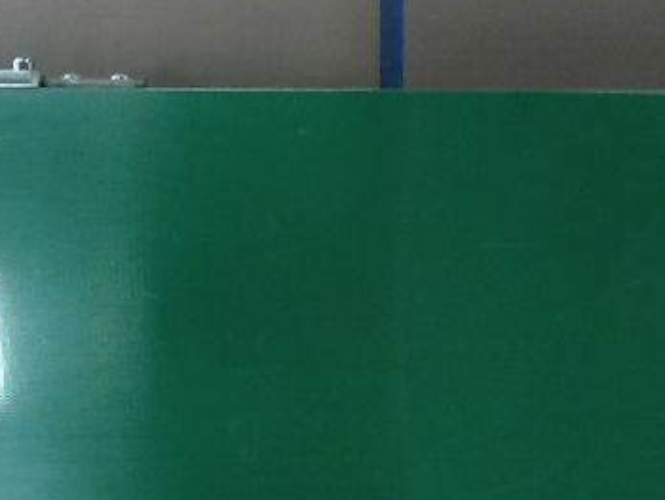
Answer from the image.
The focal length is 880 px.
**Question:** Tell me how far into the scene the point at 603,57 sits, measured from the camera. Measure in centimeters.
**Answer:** around 38.6cm

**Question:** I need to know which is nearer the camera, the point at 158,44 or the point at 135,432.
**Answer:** the point at 135,432

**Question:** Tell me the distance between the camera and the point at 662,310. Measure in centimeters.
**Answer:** around 32.3cm

